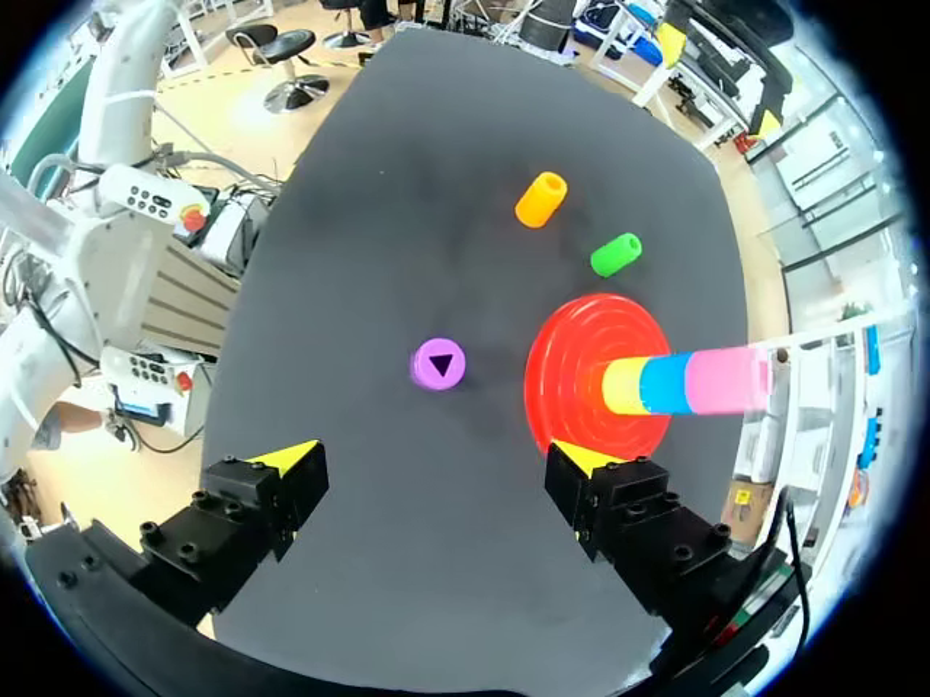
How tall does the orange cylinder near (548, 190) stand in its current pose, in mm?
53 millimeters
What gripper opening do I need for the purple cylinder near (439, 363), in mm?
34 millimeters
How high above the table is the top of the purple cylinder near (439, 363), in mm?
54 millimeters
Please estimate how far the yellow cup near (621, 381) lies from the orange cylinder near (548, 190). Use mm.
164 millimeters
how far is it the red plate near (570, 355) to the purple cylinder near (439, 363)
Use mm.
113 millimeters
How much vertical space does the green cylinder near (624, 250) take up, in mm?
53 millimeters
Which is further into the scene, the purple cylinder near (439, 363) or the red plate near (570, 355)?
The red plate
